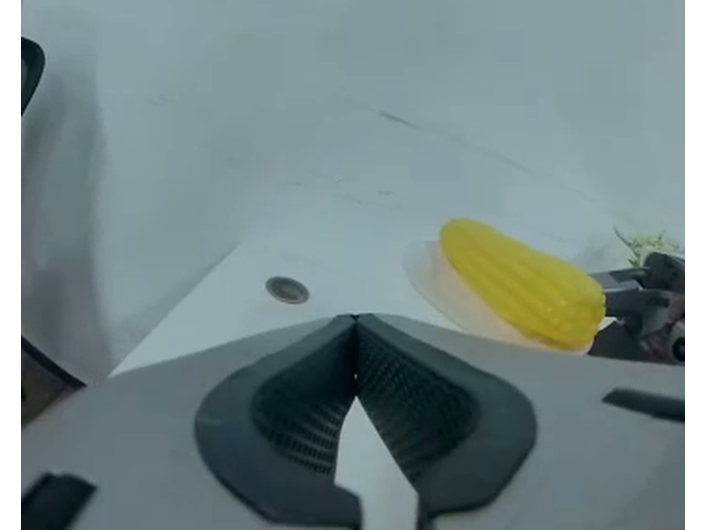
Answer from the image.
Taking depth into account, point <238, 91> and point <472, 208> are 20 inches apart.
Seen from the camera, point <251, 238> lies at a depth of 21 inches.
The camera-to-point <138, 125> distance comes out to 17 inches.
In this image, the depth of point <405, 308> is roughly 20 inches.
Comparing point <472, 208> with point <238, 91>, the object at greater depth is point <472, 208>.
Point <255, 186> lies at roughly 19 inches from the camera.
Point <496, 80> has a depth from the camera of 16 inches.
